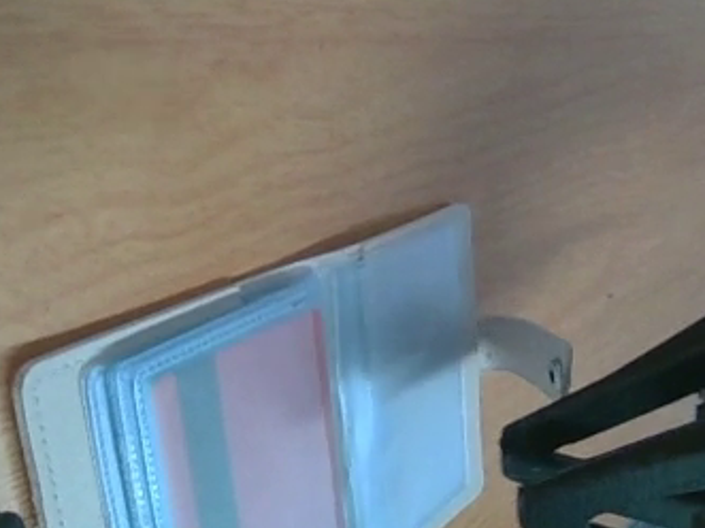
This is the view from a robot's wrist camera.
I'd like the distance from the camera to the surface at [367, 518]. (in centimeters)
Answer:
24.0cm or so.
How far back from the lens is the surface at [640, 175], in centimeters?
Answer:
Roughly 39.1cm from the viewpoint.
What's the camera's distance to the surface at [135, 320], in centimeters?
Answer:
Close to 17.6cm.
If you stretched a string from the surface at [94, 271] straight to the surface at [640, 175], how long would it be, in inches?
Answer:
It's about 11.6in.
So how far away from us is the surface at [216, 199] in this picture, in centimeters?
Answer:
Somewhere near 19.0cm.
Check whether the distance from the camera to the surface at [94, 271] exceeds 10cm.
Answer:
yep
